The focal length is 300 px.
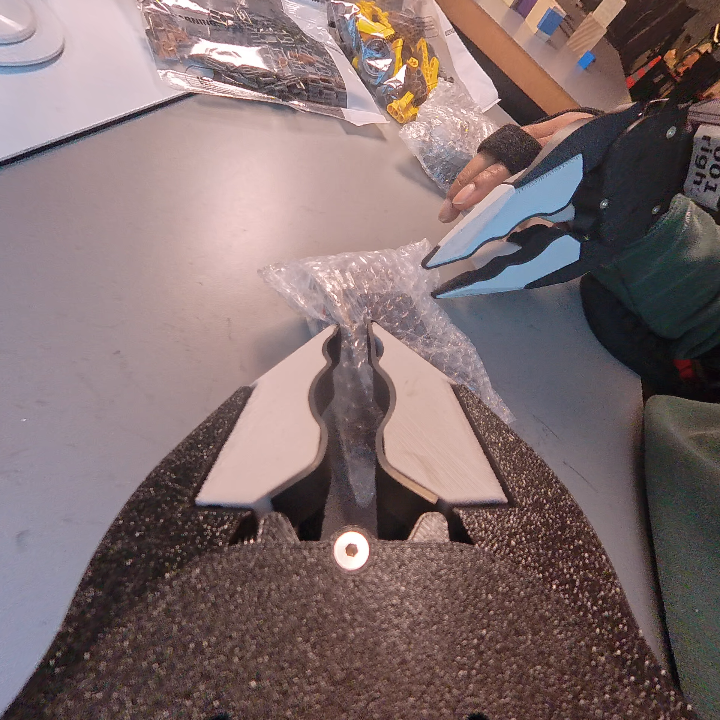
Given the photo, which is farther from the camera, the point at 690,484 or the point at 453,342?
the point at 690,484

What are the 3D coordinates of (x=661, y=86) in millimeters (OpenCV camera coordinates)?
(4157, -3774, 4168)

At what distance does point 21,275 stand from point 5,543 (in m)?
0.11

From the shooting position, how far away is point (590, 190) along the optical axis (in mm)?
188

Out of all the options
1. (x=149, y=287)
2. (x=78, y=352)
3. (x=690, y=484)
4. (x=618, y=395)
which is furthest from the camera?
(x=618, y=395)

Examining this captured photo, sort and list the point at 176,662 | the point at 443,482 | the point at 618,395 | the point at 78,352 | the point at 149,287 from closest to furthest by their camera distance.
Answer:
the point at 176,662
the point at 443,482
the point at 78,352
the point at 149,287
the point at 618,395

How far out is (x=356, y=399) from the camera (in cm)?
14.7

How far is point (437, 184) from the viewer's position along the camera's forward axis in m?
0.32

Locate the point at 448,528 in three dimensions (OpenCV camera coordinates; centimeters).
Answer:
(1.8, 3.5, 6.3)

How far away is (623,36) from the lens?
2.17 metres

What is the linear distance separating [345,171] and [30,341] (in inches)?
9.48

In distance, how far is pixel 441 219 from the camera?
0.778 feet

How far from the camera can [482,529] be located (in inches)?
2.34

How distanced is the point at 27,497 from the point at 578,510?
17.3cm

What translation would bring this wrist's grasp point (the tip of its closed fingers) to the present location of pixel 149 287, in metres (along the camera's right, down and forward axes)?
(-0.108, -0.023, 0.003)

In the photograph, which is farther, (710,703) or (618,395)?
(618,395)

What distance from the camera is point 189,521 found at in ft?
0.20

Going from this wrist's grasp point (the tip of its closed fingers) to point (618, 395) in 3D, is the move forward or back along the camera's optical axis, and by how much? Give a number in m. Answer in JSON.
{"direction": "forward", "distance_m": 0.153}

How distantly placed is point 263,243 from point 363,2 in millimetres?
334

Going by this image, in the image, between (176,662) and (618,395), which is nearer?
(176,662)

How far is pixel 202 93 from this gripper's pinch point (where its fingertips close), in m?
0.23

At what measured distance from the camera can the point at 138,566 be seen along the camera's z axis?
5.3 centimetres

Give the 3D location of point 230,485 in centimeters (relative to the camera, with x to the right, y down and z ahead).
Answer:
(-2.9, 2.8, 6.7)

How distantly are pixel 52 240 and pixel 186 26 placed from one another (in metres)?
0.21

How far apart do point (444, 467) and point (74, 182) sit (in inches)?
8.93

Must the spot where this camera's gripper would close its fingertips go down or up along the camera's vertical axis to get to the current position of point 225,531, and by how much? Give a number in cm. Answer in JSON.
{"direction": "down", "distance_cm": 4.8}

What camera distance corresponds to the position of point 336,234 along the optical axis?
22.7 cm
